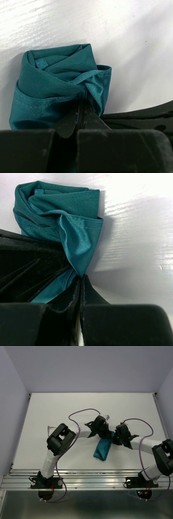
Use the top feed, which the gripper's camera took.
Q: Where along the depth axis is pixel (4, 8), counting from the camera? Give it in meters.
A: Close to 0.100 meters.
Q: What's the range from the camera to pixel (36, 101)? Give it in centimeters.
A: The camera is 10.6 centimeters from pixel (36, 101).
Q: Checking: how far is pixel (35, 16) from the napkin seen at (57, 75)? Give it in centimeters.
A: Close to 4.8 centimeters.
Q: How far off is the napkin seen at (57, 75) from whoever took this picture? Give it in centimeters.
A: Roughly 11.5 centimeters.
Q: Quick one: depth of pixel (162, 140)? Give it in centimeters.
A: Roughly 3.1 centimeters from the viewpoint.
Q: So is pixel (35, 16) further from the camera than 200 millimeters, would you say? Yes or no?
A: No.
